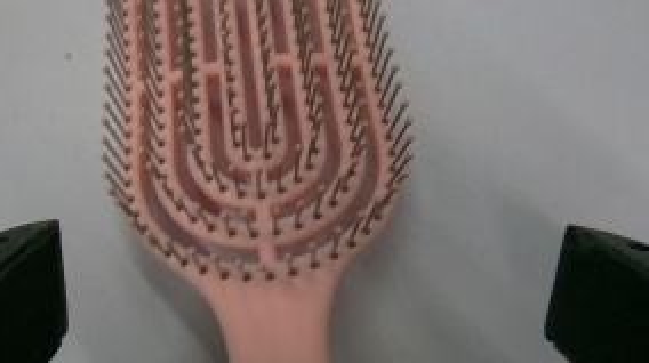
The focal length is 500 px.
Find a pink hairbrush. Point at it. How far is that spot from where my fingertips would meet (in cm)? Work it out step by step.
Where the fingertips would meet: pixel (294, 227), depth ≈ 11.2 cm
Pink hairbrush: pixel (257, 158), depth ≈ 11.6 cm
Forward = object depth − fingertip depth = 11.6 − 11.2 = 0.4 cm
Right of the fingertips ≈ -0.8 cm
Down from the fingertips ≈ -1.6 cm
Straight-line distance = √(forward² + right² + down²) = √(0.4² + (-0.8)² + (-1.6)²) = 1.8 cm
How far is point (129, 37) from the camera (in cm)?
13.9
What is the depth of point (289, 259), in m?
0.104
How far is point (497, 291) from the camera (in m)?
0.120
